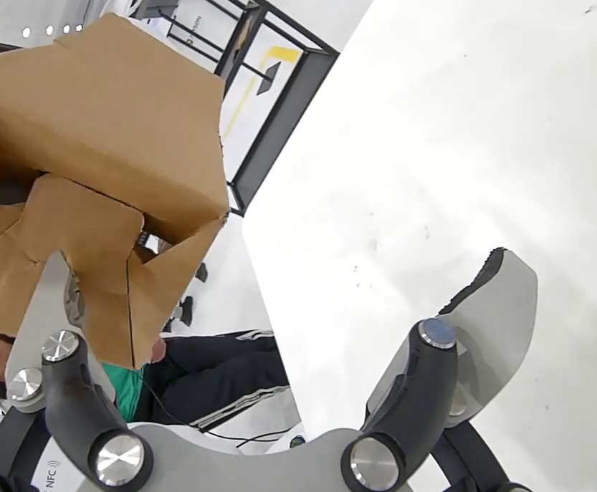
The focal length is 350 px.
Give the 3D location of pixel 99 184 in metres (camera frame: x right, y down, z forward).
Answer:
(-0.072, -0.020, 0.111)

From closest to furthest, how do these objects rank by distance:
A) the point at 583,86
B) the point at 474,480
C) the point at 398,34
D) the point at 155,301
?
the point at 474,480
the point at 155,301
the point at 583,86
the point at 398,34

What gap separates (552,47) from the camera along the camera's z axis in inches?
11.47

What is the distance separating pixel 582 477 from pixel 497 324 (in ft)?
0.644

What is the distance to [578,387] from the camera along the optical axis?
218 mm

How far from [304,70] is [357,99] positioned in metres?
1.160

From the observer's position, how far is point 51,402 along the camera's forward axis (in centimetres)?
6.8

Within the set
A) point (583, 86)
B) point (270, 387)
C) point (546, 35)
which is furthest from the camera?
point (270, 387)

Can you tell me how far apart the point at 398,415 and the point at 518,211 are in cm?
26.5

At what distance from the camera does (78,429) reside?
0.206 feet

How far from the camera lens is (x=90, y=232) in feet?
0.380

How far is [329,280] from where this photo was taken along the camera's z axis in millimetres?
449

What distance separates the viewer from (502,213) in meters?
0.290

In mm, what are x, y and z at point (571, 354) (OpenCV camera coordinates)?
(166, 68, 226)

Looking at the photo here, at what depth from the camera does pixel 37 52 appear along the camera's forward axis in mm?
113

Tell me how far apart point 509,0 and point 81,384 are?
45.9 centimetres

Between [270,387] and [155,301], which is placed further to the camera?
[270,387]

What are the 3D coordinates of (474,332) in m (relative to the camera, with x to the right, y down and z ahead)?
(0.039, 0.021, 0.085)

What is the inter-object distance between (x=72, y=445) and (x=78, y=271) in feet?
0.249

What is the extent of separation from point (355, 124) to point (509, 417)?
0.389 m

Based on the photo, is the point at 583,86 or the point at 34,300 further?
the point at 583,86

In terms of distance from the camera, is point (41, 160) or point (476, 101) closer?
point (41, 160)

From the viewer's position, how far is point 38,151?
3.94 inches
